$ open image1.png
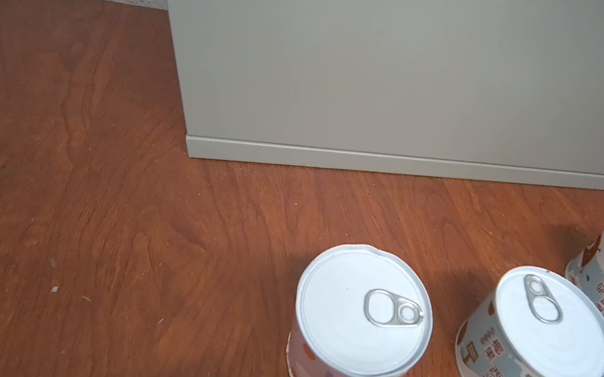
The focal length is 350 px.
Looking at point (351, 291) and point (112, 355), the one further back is point (112, 355).
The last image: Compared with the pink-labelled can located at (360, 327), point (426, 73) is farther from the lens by 110 mm.
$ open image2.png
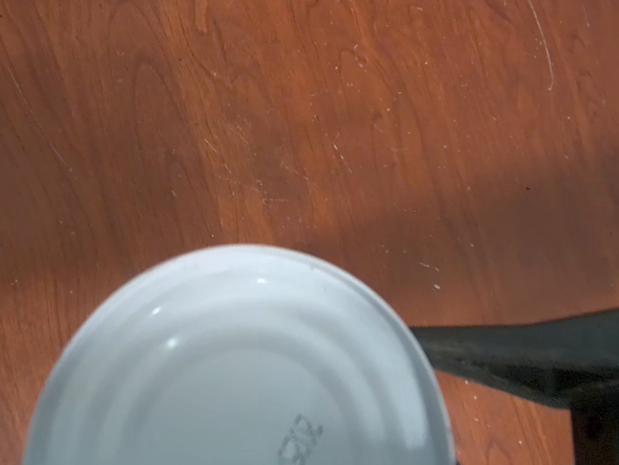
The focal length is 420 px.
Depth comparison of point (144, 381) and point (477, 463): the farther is point (477, 463).
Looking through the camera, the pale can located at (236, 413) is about 75 mm away.
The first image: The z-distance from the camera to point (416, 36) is 264 mm.
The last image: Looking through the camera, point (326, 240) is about 292 mm away.
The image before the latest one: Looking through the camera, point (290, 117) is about 312 mm away.
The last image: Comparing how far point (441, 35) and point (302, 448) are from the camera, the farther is point (441, 35).
